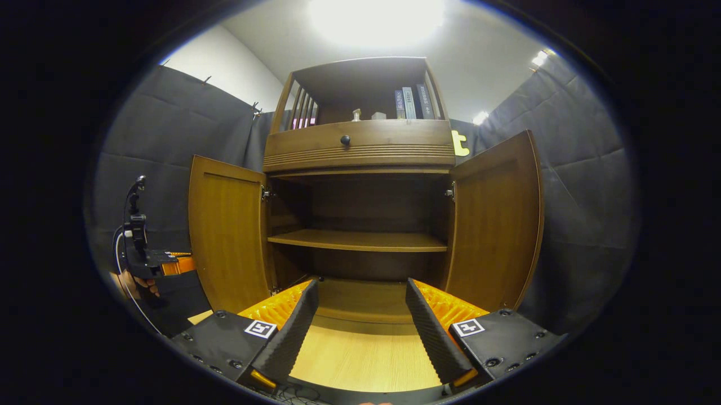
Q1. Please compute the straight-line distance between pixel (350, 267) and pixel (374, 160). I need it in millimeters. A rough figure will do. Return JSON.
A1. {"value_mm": 644}

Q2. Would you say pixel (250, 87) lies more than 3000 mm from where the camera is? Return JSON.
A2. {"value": false}

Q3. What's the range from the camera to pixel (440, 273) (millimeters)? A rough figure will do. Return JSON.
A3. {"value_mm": 456}

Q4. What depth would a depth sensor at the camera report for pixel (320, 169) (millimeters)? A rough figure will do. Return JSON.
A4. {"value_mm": 448}

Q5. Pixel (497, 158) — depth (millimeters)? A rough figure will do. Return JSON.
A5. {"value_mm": 206}

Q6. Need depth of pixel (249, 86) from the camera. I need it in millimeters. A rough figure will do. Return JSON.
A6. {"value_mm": 1591}

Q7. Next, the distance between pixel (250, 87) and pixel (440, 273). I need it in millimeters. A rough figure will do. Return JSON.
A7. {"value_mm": 2970}

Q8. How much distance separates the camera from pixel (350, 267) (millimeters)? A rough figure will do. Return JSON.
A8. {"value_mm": 851}

